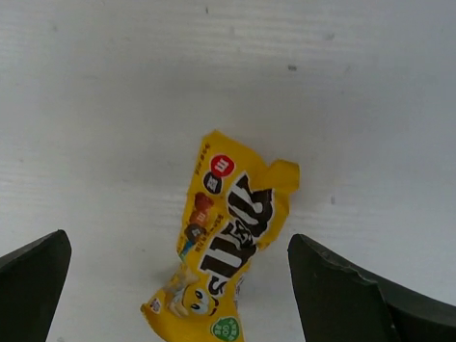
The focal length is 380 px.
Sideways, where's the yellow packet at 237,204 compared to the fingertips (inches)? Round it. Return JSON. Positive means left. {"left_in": -1}
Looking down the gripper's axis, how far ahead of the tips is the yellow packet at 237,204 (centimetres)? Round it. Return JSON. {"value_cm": 3}
